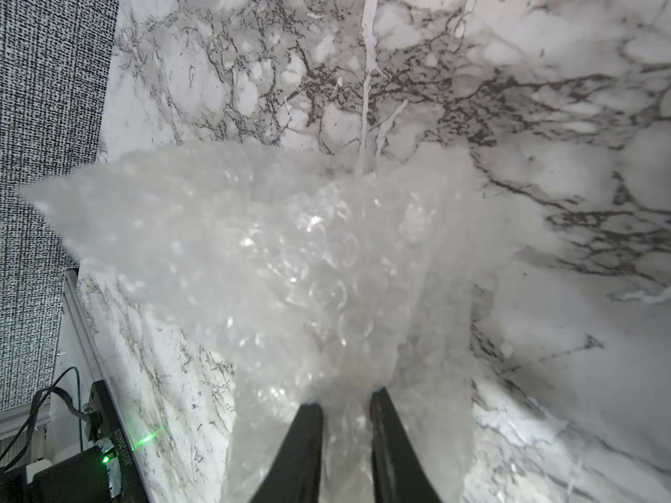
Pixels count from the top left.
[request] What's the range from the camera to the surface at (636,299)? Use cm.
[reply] About 8.2 centimetres
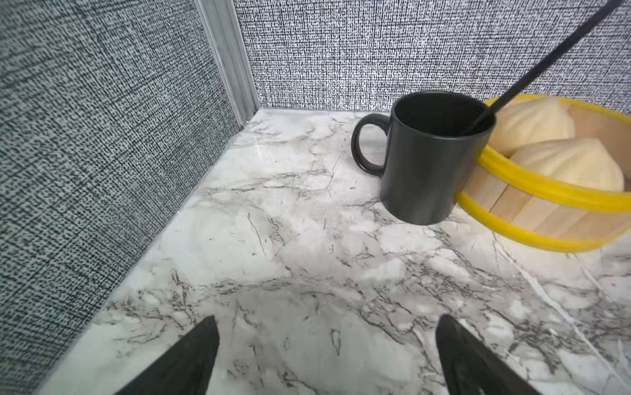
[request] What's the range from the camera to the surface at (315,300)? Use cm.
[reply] About 18.4 centimetres
